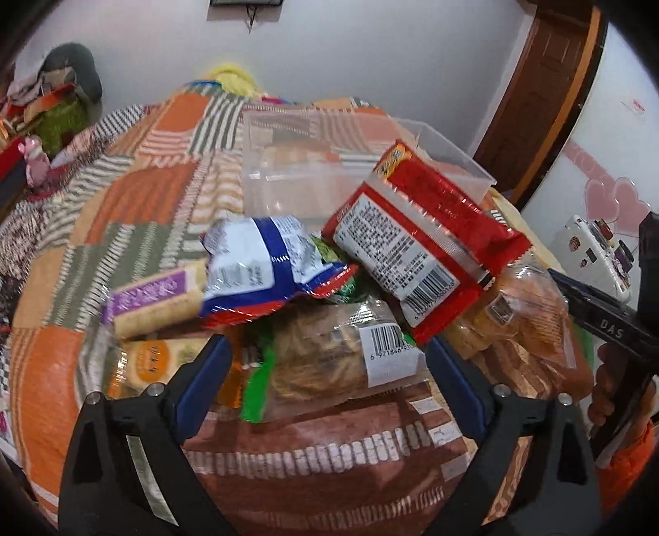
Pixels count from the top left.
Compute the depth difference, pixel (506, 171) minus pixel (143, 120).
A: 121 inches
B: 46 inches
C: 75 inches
B
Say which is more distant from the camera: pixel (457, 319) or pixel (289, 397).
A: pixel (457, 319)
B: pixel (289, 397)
A
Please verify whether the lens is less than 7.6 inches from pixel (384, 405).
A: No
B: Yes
B
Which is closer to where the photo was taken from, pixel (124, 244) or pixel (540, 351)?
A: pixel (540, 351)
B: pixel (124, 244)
A
